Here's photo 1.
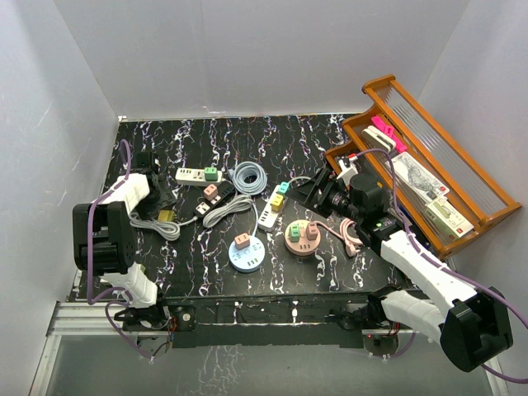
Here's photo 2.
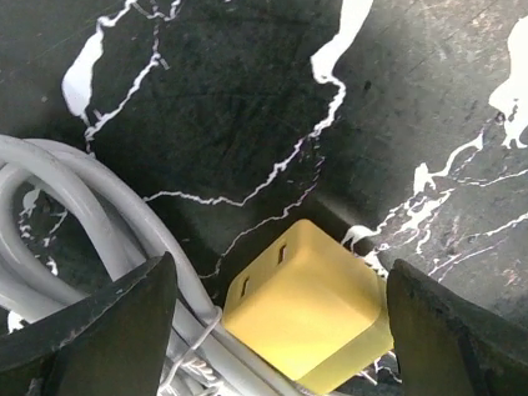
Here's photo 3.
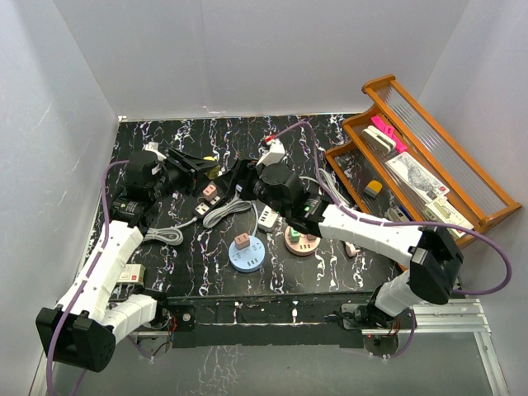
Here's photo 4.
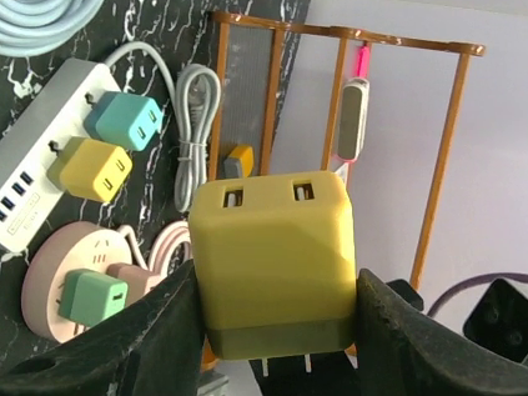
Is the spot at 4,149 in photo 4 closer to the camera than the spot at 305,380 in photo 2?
no

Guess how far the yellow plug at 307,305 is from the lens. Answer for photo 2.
around 14.0 centimetres

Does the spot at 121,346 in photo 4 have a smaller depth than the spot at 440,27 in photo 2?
yes

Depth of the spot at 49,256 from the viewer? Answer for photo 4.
around 40.7 centimetres

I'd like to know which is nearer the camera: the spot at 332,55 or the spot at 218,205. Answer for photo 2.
the spot at 332,55

